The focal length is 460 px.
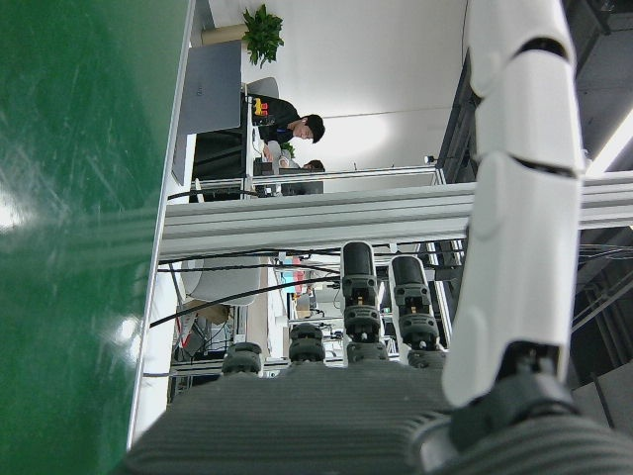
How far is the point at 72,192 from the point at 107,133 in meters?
0.063

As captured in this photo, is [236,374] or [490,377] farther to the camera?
[236,374]

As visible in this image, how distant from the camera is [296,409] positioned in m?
0.087

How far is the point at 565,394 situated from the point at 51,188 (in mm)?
235

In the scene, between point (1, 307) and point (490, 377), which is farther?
point (1, 307)

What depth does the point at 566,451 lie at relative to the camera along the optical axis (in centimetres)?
6.1

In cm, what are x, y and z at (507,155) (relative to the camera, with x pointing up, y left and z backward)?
(1.6, -3.5, -8.5)

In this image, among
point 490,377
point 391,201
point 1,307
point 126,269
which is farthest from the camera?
point 391,201

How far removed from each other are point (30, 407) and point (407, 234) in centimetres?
42.8

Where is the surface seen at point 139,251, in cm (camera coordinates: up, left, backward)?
(-0.8, 12.8, -33.1)

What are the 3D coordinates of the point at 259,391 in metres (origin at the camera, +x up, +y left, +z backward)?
(-0.030, 0.012, -0.091)

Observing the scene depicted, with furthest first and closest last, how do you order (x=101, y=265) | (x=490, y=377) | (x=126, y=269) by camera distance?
(x=126, y=269), (x=101, y=265), (x=490, y=377)

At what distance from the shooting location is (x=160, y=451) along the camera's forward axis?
0.246 ft

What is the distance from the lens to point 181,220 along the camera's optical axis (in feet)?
1.780

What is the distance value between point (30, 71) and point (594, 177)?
579mm

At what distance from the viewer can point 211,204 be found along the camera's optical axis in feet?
1.818

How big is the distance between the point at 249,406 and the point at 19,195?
172 mm

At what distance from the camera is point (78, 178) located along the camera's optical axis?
252mm

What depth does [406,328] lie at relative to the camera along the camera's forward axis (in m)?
0.214

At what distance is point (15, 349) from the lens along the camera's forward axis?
191mm

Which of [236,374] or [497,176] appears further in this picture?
[236,374]

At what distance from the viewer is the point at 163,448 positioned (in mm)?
76

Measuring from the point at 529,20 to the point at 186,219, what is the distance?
1.569 ft
